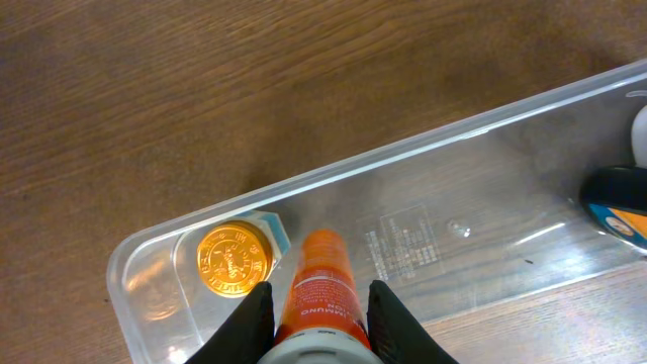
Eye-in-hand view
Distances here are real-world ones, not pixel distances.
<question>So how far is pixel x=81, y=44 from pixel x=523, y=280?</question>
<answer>34.2 cm</answer>
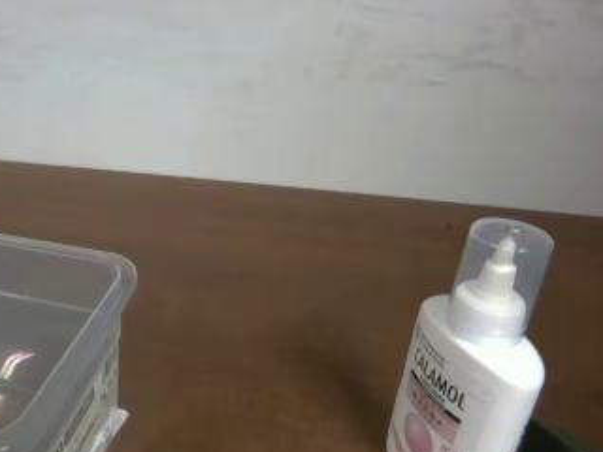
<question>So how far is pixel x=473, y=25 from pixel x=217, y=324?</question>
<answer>34.8 cm</answer>
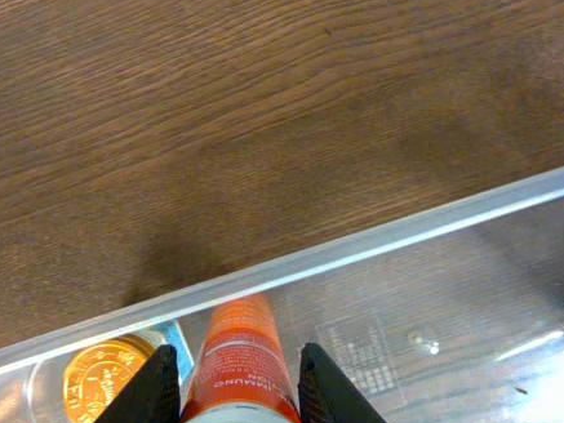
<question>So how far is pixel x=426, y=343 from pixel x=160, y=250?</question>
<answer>13.8 cm</answer>
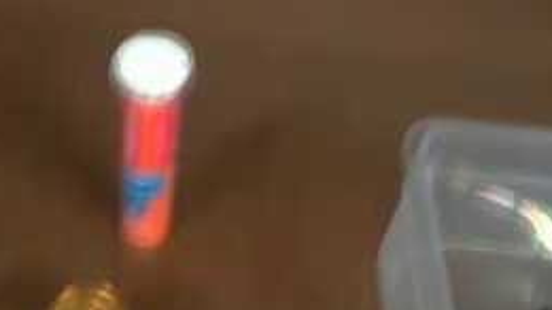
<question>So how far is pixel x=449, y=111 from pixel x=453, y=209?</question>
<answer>12.8 cm</answer>
